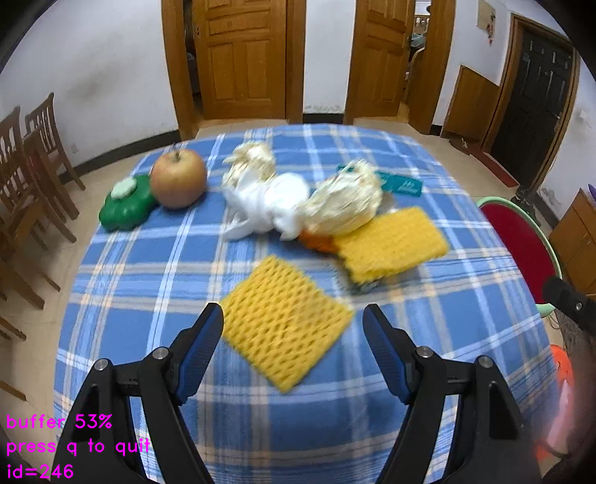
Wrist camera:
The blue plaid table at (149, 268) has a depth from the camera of 7.4 inches.
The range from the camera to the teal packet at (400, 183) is 7.4 inches.
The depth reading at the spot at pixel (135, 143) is 55.7 inches.
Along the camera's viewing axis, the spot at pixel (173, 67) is 41.9 inches out.
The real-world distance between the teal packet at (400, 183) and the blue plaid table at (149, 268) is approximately 9.8 inches.
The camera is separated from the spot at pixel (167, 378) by 2.4 inches.
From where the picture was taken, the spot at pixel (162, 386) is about 2.1 inches away.
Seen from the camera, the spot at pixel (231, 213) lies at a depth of 9.3 inches.
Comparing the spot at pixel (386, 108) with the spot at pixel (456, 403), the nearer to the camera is the spot at pixel (456, 403).
